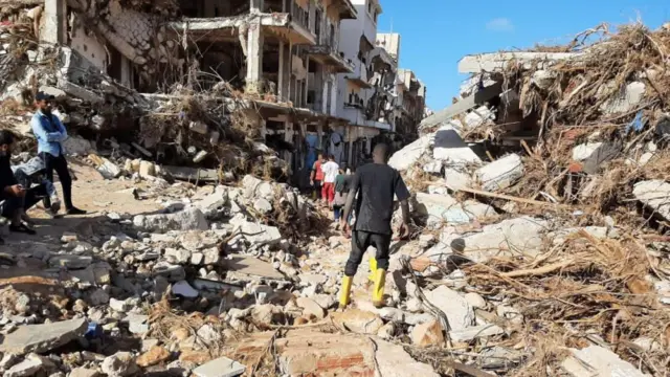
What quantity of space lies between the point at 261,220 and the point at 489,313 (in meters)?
4.15

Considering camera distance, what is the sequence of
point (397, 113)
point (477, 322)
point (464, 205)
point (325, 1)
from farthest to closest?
point (397, 113), point (325, 1), point (464, 205), point (477, 322)

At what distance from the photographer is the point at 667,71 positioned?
280 inches

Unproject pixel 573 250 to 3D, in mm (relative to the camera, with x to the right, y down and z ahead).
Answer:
(2630, 688, 5293)

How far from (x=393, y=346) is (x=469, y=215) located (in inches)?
172

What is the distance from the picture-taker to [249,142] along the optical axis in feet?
39.6

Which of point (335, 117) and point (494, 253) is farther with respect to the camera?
point (335, 117)

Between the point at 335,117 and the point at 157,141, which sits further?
the point at 335,117

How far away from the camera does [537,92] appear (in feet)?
27.0

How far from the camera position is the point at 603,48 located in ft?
25.0

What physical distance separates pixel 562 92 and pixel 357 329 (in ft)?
19.8

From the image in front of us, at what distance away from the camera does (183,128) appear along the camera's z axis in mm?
10734

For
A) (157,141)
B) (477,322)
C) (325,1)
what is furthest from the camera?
(325,1)

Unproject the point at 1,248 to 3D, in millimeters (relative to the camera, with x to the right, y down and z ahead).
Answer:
(-2989, 540, 4297)

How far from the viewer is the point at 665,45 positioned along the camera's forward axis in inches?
289

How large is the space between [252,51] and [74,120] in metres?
8.45

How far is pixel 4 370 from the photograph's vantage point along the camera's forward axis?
257 centimetres

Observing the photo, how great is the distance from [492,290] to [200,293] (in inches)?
117

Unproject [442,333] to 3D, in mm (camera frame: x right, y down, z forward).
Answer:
(905, 1223, 4043)

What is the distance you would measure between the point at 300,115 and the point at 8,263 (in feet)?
49.4

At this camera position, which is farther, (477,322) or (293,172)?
(293,172)

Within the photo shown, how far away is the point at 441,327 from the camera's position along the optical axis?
411 centimetres

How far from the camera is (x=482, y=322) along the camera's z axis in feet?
14.2
